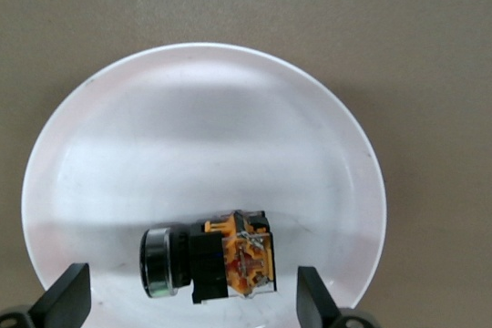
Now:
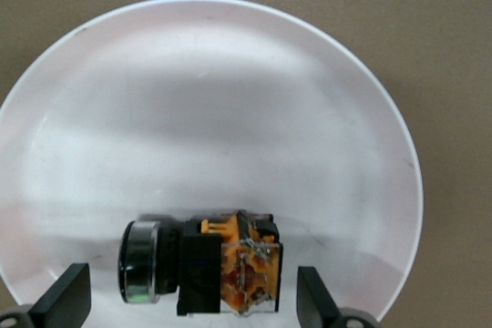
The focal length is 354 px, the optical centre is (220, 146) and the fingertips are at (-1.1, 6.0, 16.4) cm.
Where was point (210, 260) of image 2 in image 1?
[214, 253]
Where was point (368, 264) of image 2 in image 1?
[349, 243]
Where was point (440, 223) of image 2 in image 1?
[407, 201]
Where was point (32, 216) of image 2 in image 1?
[65, 235]
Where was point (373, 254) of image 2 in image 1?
[351, 234]
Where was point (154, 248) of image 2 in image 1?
[167, 249]
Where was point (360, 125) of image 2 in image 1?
[325, 127]
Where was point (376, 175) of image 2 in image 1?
[344, 167]
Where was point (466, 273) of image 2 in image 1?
[435, 241]
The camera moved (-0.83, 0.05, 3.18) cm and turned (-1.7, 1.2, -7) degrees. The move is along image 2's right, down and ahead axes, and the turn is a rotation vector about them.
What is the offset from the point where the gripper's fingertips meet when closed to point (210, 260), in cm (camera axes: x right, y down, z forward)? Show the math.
Match in image 1: (214, 253)
Lens distortion: small
With the camera's turn undone = (214, 253) rotated by (1.7, -1.2, 7) degrees = (194, 240)
Parallax in y = 240 - 260 = -20 px
Pixels from centre = 240 - 146 = 94 px
Depth = (focal length * move down - pixels from centre * move ahead) / parallax = (354 * 0.05 - 94 * 3.18) / (-20) = (17.7 - 298.92) / (-20) = -281.22 / (-20) = 14.1 cm
Right of the camera = (x - centre x) * depth / focal length = (210 - 220) * 14.1 / 354 = -0.4 cm
Down from the camera = (y - centre y) * depth / focal length = (260 - 146) * 14.1 / 354 = 4.5 cm
Offset = (right, down, depth) - fingertips = (-0.4, 4.5, 14.1) - (-1.1, 6.0, 16.4) = (0.7, -1.5, -2.3) cm
If I closed now, would that point be between the fingertips? maybe
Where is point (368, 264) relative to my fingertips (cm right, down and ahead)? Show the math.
Match in image 1: (349, 243)
Lens distortion: small
With the camera's turn undone = (349, 243) rotated by (1.7, -1.2, 7) degrees = (328, 245)
Parallax in x = 328 - 368 = -40 px
Pixels from centre = 328 - 220 = 108 px
Depth = (focal length * move right - pixels from centre * move ahead) / parallax = (354 * (-0.83) - 108 * 3.18) / (-40) = (-293.82 - 343.44) / (-40) = -637.26 / (-40) = 15.9 cm
Right of the camera = (x - centre x) * depth / focal length = (368 - 220) * 15.9 / 354 = 6.6 cm
Down from the camera = (y - centre y) * depth / focal length = (264 - 146) * 15.9 / 354 = 5.3 cm
Offset = (right, down, depth) - fingertips = (6.6, 5.3, 15.9) - (-1.1, 6.0, 16.4) = (7.7, -0.7, -0.5) cm
If I closed now, would that point be between the fingertips? no
